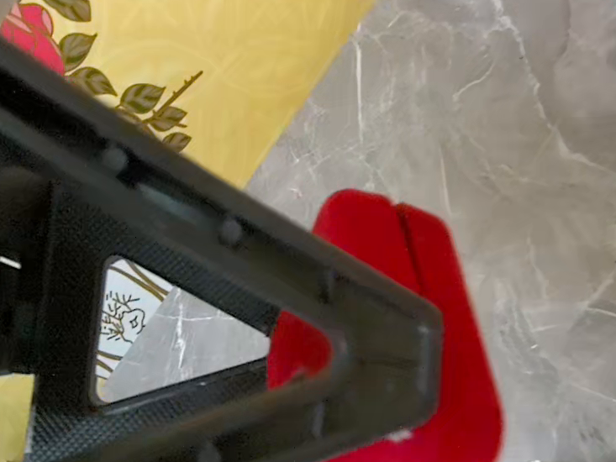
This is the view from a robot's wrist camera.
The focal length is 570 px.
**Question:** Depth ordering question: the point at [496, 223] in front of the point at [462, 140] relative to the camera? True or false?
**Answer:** true

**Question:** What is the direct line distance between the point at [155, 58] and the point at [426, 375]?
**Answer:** 0.52 metres

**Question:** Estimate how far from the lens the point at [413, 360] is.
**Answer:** 0.08 metres

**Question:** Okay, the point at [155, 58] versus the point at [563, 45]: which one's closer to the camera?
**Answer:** the point at [563, 45]

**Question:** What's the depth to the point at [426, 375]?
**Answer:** 0.08 metres

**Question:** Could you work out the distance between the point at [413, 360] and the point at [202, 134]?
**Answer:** 0.54 metres

